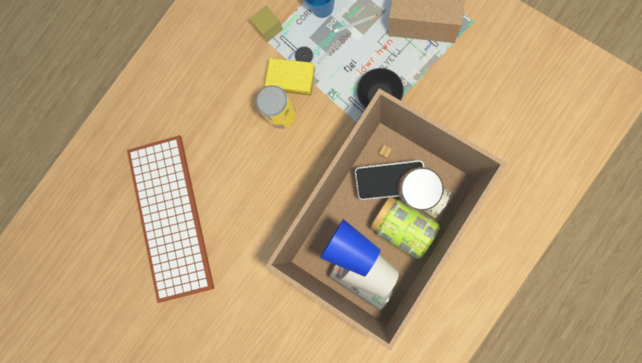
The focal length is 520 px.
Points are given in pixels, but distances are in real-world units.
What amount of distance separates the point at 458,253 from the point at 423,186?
7.68 inches

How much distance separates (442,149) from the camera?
103.7 cm

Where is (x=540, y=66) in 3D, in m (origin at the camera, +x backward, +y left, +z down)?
(-1.127, -0.480, -0.251)

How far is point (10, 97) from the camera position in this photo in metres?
2.27

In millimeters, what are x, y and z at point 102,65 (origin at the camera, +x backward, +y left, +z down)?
(-2241, 948, -505)

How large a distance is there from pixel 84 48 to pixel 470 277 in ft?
6.41

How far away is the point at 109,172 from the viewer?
120.6cm

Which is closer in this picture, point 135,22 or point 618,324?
point 618,324

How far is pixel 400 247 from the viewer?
1051mm

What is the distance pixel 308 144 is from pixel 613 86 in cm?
66.8

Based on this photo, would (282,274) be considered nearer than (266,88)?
Yes

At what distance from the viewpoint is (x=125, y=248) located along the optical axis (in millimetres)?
1179

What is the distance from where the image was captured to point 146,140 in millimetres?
1206

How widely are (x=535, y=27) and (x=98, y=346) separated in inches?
47.41

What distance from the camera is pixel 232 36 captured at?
1.22 meters

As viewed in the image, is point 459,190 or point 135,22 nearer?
point 459,190

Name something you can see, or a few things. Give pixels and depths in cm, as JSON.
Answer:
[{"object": "phone", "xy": [381, 178], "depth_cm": 106.0}, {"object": "can", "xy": [420, 188], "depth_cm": 100.2}, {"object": "block", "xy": [266, 23], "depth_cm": 115.6}, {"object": "keyboard", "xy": [169, 219], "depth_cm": 115.8}]

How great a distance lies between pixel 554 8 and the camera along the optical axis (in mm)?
2055
